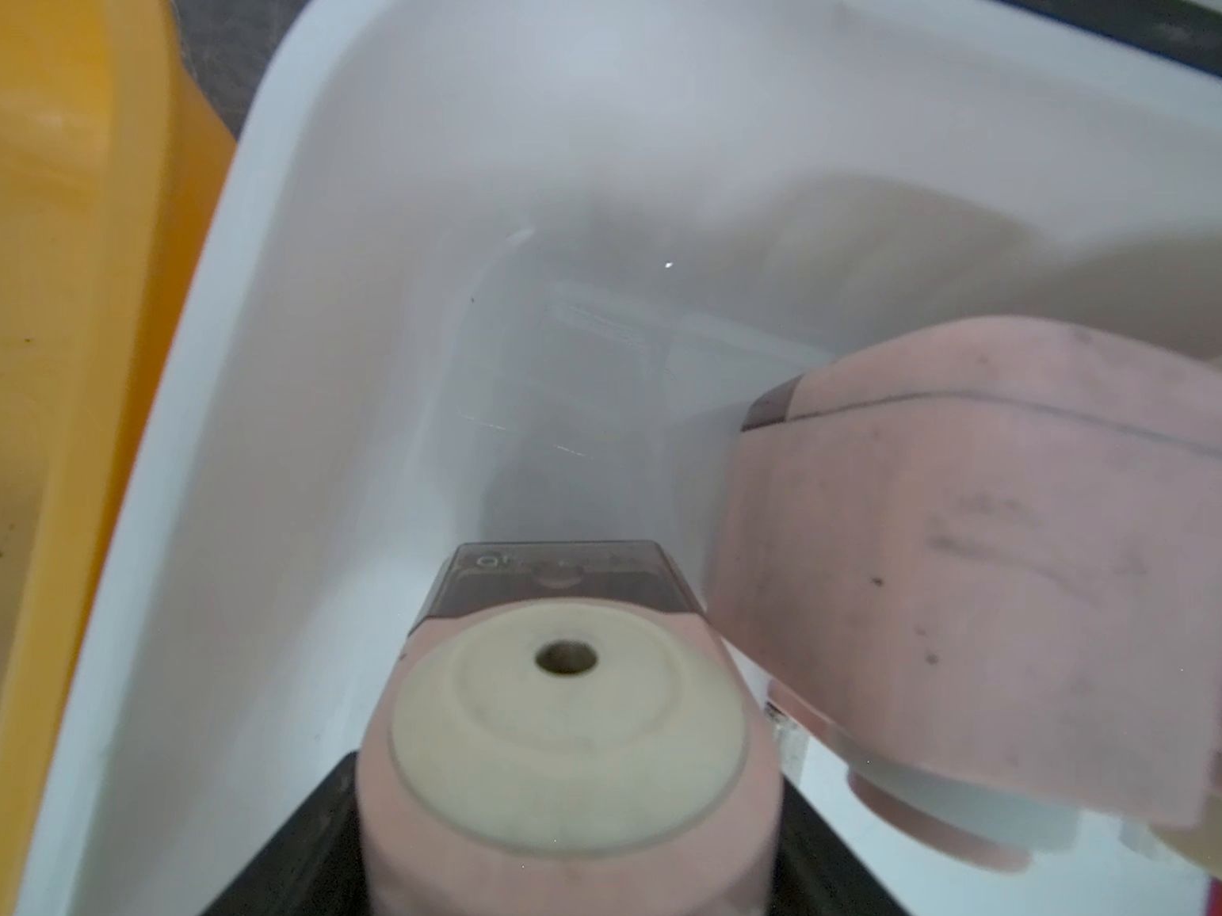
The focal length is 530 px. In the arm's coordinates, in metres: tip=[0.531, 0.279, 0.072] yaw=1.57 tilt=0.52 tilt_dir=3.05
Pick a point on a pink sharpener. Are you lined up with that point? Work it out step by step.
Pink sharpener: at (566, 742)
Spot straight below the gripper: (546, 682)
Gap right in the picture ≈ 0.000 m
Gap up in the picture ≈ 0.019 m (measured in the arm's xy plane; from this camera angle, the point appears below the landing spot)
Picture right, in the arm's axes = (cos(yaw), sin(yaw)) = (cos(1.57), sin(1.57)) = (0.001, 1.000)
Picture up, in the arm's axes = (-sin(yaw), cos(yaw)) = (-1.000, 0.001)
Move = gap right · picture right + gap up · picture up = 0.000 · (0.001, 1.000) + 0.019 · (-1.000, 0.001) = (-0.019, 0.000) m
Goal = tip + move = (0.531, 0.279) + (-0.019, 0.000) = (0.512, 0.279) m
Distance to move = √((-0.019)² + 0.000²) = 0.019 m
Lined up (within 0.02 m)? 0.019 < 0.02, so yes
